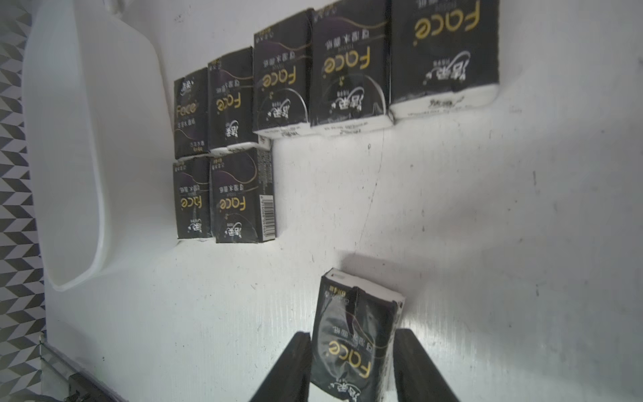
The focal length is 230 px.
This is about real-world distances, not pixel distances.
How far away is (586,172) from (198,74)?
23.5cm

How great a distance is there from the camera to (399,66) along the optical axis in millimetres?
102

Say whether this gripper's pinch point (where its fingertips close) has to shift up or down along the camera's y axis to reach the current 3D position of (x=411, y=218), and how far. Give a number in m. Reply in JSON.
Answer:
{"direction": "up", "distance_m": 0.045}

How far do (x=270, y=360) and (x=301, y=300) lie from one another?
0.190 feet

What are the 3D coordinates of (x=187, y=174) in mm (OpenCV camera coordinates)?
(-115, -24, 178)

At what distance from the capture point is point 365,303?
111 mm

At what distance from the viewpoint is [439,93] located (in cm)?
9.7

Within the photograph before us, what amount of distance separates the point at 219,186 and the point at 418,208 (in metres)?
0.13

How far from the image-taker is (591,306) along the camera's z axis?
0.09m

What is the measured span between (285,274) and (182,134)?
13.3 cm

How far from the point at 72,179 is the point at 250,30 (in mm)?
273

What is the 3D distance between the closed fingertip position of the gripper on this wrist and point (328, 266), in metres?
0.06

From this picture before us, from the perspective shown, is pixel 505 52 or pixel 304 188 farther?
pixel 304 188

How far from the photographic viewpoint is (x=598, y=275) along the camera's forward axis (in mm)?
93

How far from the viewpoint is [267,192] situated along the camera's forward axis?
0.520ft

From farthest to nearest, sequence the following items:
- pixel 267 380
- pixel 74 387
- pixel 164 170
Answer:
pixel 74 387 > pixel 164 170 > pixel 267 380

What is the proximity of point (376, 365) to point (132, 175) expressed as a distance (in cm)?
21.0

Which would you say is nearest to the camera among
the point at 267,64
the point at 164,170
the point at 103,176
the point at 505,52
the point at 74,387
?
the point at 505,52

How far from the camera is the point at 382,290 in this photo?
122mm

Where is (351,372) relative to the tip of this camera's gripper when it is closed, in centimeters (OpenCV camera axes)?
(0.5, 2.6, 1.8)

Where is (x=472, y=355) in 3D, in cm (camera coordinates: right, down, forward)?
(7.1, 7.0, 11.4)

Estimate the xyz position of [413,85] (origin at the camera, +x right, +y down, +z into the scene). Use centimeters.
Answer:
(3.6, -5.1, 10.0)

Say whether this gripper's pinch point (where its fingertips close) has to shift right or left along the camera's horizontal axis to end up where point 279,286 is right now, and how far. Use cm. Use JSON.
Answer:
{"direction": "left", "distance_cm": 4.4}

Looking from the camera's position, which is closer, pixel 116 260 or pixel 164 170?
pixel 116 260

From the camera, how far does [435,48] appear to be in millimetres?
96

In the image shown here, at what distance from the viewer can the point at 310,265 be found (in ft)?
0.51

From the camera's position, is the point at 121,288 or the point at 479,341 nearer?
the point at 479,341
